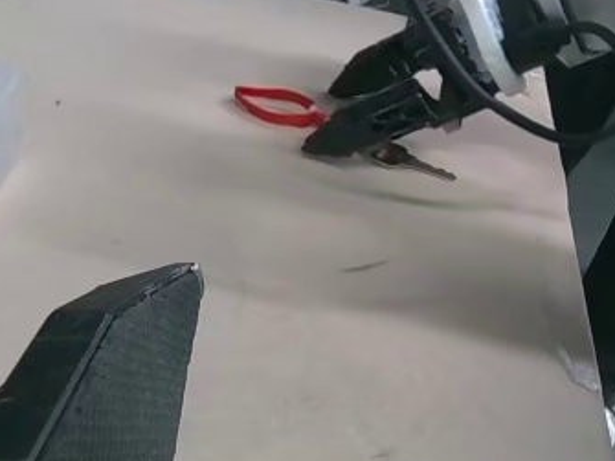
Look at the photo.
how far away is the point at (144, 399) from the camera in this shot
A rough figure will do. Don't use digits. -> eighty-three millimetres
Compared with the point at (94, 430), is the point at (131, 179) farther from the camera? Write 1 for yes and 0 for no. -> 1
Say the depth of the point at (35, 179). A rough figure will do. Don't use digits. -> three hundred seventy-five millimetres
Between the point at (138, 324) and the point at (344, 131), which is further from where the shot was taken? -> the point at (344, 131)
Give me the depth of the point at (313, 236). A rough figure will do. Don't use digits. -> three hundred sixty-three millimetres
